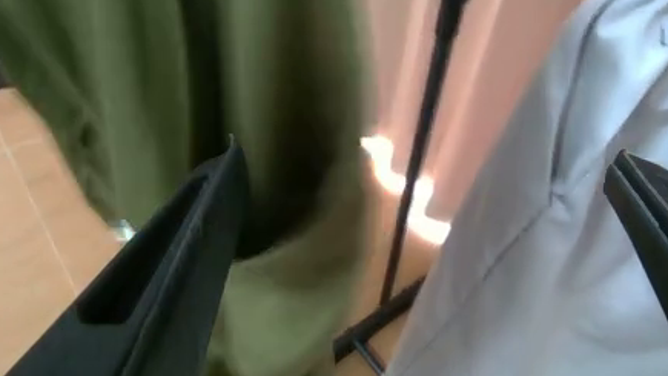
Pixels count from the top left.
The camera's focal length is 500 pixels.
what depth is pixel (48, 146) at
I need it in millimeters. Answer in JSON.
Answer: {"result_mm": 1477}
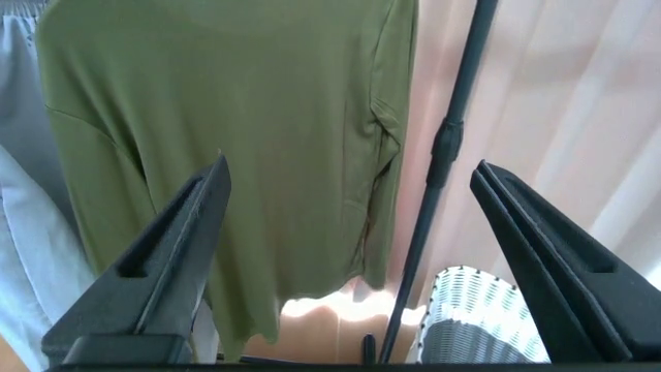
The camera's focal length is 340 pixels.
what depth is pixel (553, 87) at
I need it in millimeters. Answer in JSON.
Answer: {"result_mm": 644}
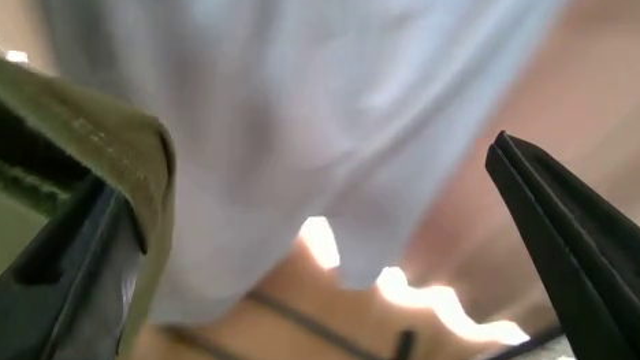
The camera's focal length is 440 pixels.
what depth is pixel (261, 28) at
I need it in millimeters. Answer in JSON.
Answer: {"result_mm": 336}
